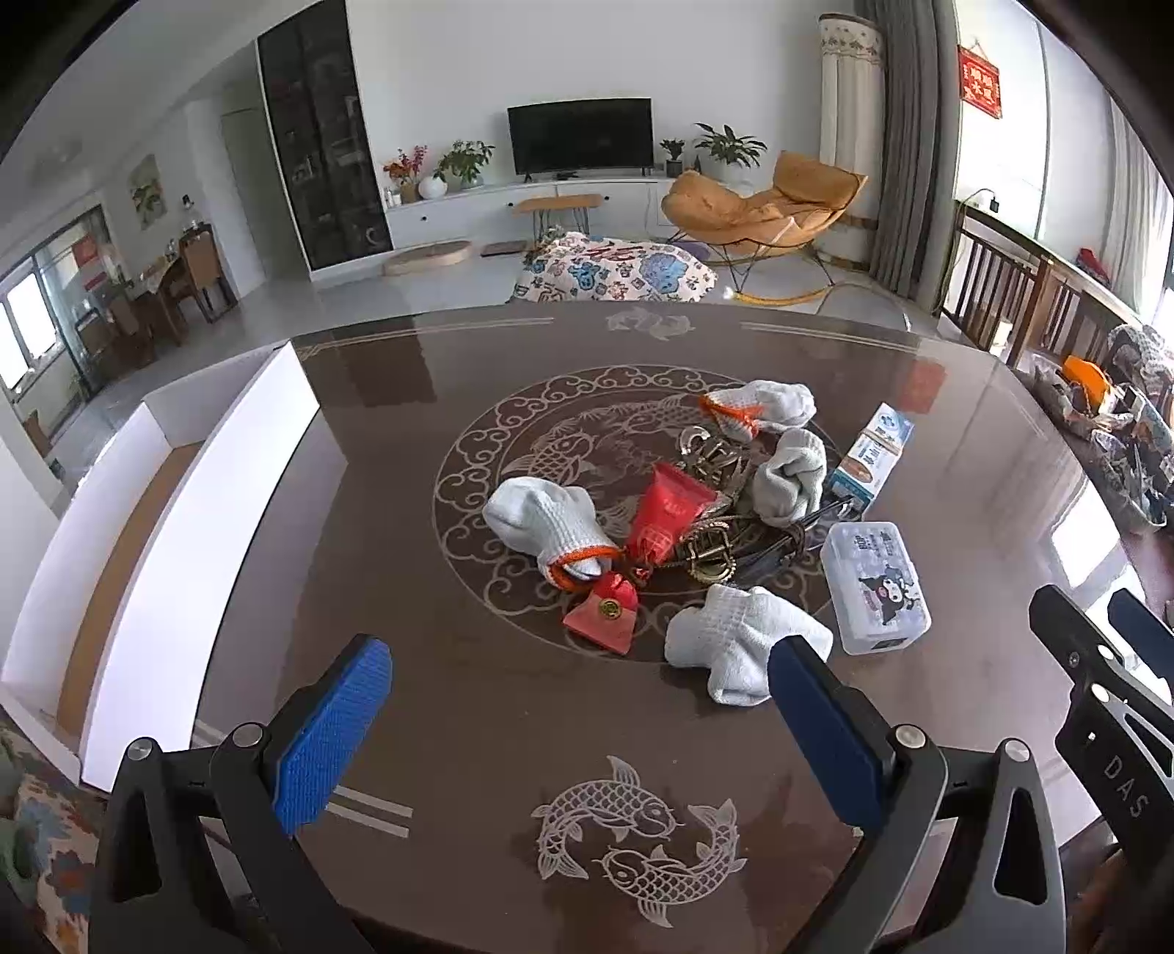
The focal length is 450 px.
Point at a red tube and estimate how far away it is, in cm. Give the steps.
Pixel: (665, 514)
Endpoints: (636, 562), (688, 475)
Apparent span = √((688 - 636)² + (562 - 475)²) = 101 px
Actual span ≈ 6.4 cm
Distance from the camera = focal length · actual span / apparent span = 450 · 6.4 / 101 = 28.5 cm
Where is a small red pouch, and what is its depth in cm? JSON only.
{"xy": [606, 613], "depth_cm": 26.2}
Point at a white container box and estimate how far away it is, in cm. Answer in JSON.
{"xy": [199, 529], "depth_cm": 27.3}
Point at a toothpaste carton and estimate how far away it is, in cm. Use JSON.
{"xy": [874, 456], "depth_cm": 32.5}
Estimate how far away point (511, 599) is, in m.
0.29
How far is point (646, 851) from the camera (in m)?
0.18
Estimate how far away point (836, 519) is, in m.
0.31
